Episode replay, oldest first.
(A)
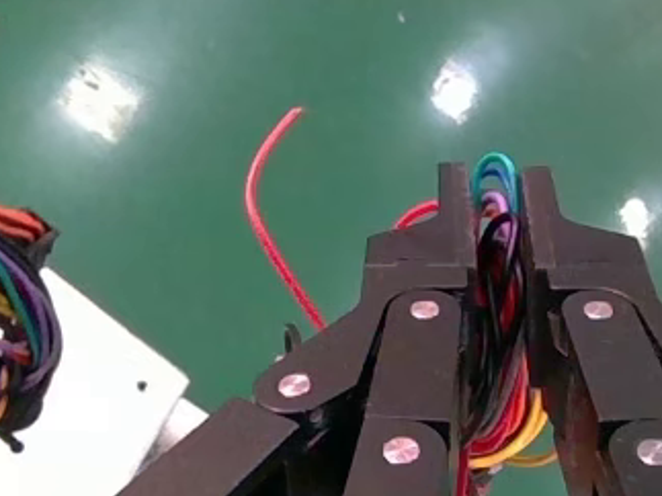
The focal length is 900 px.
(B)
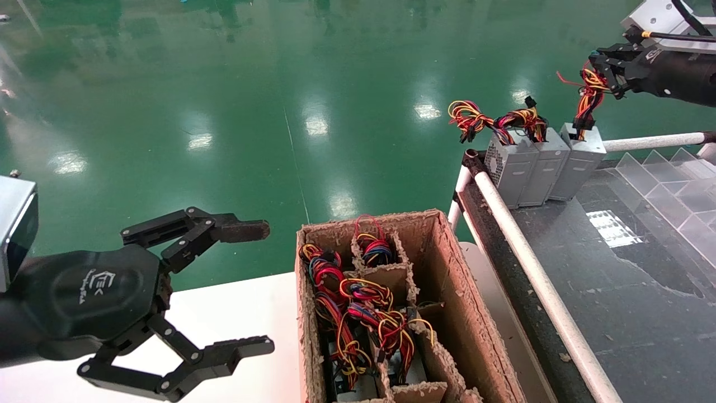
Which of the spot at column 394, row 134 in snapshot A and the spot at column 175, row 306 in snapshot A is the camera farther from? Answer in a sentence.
Of the spot at column 394, row 134 in snapshot A and the spot at column 175, row 306 in snapshot A, the more distant from the viewpoint is the spot at column 394, row 134 in snapshot A.
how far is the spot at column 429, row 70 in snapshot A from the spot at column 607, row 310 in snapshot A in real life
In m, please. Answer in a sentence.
A straight line from the spot at column 607, row 310 in snapshot A to the spot at column 429, row 70 in snapshot A would be 2.05 m long.
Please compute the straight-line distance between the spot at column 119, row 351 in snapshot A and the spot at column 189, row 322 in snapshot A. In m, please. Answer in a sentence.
A straight line from the spot at column 119, row 351 in snapshot A to the spot at column 189, row 322 in snapshot A would be 1.16 m long.
